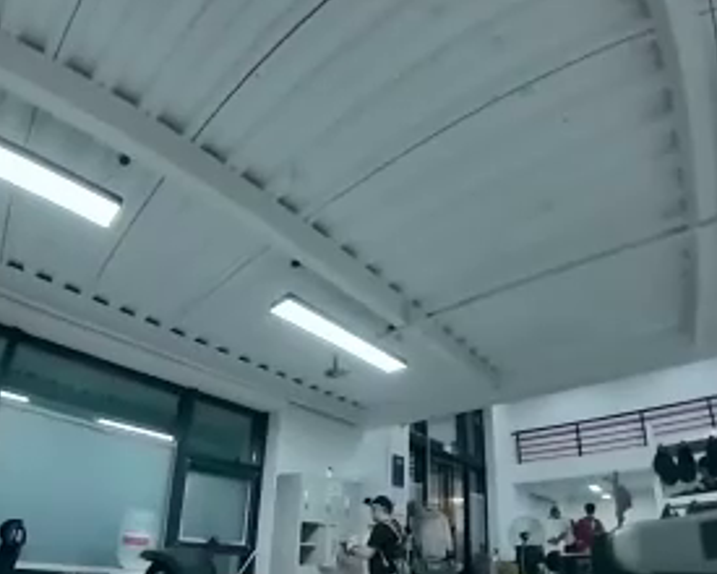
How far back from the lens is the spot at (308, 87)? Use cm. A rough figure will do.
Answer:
Maybe 163 centimetres.
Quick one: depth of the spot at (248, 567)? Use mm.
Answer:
Depth: 3078 millimetres.
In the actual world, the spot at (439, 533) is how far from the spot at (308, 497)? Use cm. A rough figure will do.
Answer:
The distance is about 252 centimetres.
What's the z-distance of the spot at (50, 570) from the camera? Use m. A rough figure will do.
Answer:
Roughly 1.96 metres.
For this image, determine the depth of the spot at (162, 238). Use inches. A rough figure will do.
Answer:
Around 92 inches.
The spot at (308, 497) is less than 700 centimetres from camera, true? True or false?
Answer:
true
